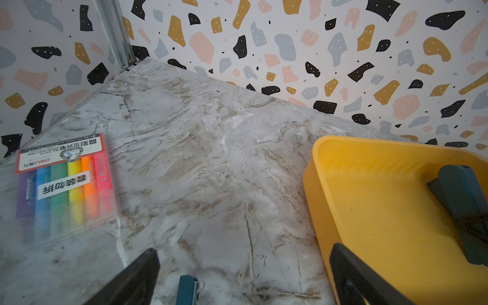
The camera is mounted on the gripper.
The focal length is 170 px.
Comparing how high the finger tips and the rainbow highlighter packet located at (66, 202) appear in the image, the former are lower.
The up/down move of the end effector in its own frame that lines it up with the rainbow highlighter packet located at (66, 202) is 4.4cm down.
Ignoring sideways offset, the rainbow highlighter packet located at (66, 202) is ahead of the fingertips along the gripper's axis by 9.4cm.
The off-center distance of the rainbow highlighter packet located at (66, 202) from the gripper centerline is 20.2cm to the left.
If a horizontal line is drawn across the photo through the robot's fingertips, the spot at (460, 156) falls above it.
